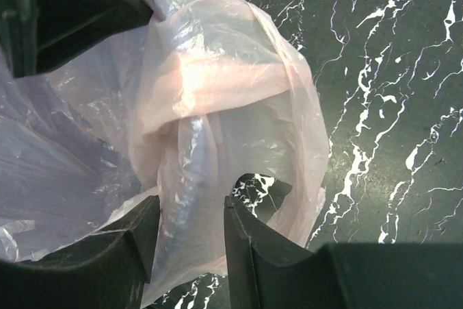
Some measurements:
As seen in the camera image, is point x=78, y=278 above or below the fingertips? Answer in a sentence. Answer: Point x=78, y=278 appears below the fingertips in the camera image.
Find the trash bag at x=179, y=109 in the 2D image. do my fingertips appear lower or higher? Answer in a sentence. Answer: The fingertips are lower in the 2D image.
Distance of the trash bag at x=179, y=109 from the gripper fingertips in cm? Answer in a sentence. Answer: The trash bag at x=179, y=109 is 5cm away.
